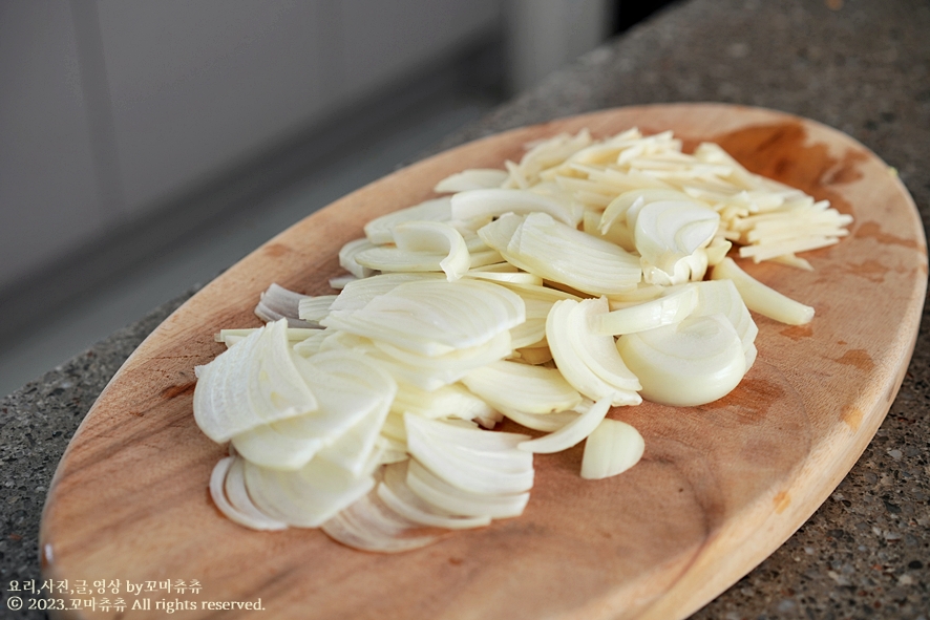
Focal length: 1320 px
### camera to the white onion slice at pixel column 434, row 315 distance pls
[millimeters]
430mm

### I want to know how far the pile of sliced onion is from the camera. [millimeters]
428mm

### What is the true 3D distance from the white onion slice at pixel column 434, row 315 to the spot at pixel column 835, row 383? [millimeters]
138mm

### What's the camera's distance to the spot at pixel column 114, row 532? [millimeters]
391mm

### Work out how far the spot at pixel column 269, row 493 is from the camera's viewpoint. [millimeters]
399mm

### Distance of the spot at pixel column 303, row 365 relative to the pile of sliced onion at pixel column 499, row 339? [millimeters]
64mm

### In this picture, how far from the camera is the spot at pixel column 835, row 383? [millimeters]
447mm

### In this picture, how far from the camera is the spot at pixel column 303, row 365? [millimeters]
426mm

